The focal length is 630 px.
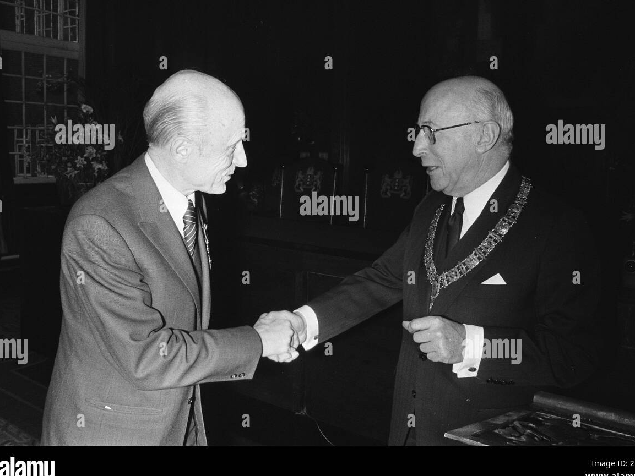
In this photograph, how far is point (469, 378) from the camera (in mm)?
1546

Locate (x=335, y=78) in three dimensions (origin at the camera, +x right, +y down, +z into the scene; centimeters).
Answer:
(17, -148, 588)

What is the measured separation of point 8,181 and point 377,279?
639cm

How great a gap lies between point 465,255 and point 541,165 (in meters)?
3.51

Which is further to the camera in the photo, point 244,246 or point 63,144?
point 63,144

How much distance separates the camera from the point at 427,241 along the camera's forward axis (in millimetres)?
1753

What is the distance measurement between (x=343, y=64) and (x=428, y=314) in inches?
178

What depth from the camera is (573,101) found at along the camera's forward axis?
4837 millimetres

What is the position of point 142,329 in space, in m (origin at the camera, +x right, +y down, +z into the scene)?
(-0.37, 0.19, 1.36)

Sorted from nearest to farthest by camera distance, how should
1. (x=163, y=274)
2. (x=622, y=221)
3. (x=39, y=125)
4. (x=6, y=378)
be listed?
(x=163, y=274)
(x=622, y=221)
(x=6, y=378)
(x=39, y=125)

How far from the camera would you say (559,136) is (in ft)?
14.8

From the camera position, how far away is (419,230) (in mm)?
1815

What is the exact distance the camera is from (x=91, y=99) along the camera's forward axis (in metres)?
5.54

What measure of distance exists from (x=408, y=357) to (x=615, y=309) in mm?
714

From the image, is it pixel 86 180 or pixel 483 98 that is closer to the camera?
pixel 483 98

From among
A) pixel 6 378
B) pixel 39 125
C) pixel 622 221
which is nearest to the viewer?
pixel 622 221

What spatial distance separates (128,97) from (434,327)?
16.6ft

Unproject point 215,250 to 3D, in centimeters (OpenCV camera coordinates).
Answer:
(-54, 7, 333)

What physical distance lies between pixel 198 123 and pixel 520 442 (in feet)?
3.16

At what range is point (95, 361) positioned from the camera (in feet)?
4.68

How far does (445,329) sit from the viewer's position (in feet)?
4.84

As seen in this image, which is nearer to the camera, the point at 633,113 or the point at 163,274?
the point at 163,274

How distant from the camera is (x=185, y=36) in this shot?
651 centimetres
